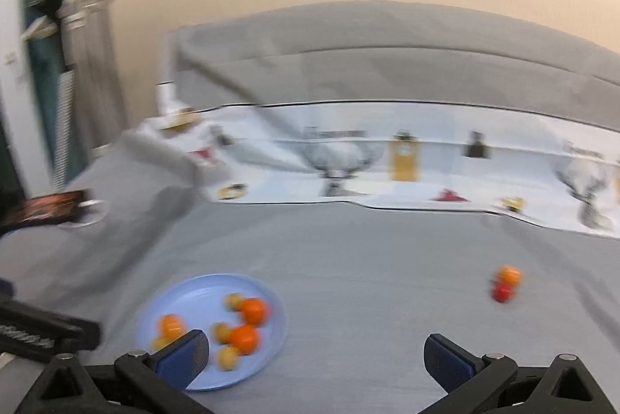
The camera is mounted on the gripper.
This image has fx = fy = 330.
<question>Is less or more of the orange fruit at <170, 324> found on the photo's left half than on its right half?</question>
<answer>more</answer>
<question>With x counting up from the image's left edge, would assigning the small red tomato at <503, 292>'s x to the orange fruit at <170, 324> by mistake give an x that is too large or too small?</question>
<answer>too large</answer>
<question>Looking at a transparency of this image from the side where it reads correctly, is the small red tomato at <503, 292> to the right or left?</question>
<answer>right</answer>
